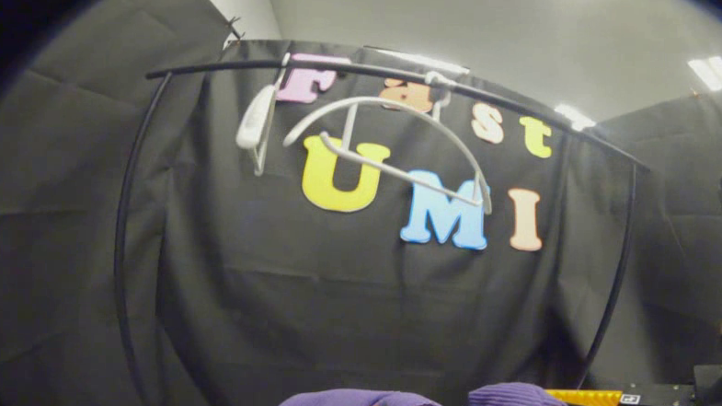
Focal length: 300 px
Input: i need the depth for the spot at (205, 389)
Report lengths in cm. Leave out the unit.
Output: 77.1
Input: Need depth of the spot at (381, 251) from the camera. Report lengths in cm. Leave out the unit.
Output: 96.7
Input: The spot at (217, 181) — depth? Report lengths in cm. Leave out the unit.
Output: 98.4
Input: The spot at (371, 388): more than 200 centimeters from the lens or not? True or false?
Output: False
